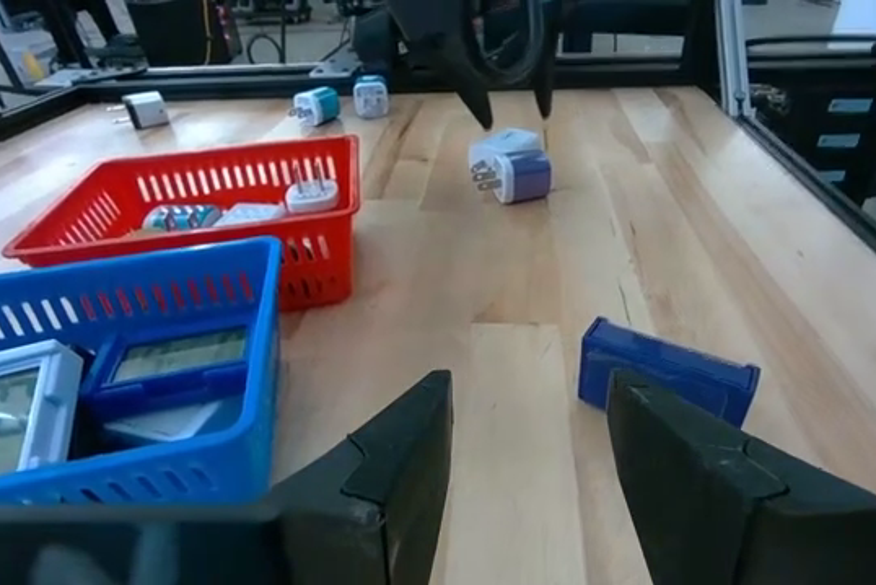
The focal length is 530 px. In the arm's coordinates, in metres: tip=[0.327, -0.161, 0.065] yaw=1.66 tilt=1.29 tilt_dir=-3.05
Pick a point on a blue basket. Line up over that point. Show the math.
Blue basket: at (83, 302)
Going straight down, the gripper lands: below the image
Error right in the image ≈ -0.178 m
Error up in the image ≈ 0.096 m
Image right, in the arm's axes = (cos(yaw), sin(yaw)) = (cos(1.66), sin(1.66)) = (-0.089, 0.996)
Image up, in the arm's axes = (-sin(yaw), cos(yaw)) = (-0.996, -0.089)
Move = error right × image right + error up × image up = -0.178 × (-0.089, 0.996) + 0.096 × (-0.996, -0.089) = (-0.080, -0.186) m
Goal = tip + move = (0.327, -0.161) + (-0.080, -0.186) = (0.247, -0.347) m
Length of the move = √((-0.080)² + (-0.186)²) = 0.202 m
Already lined up (within 0.02 m)? 0.202 ≥ 0.02, so no
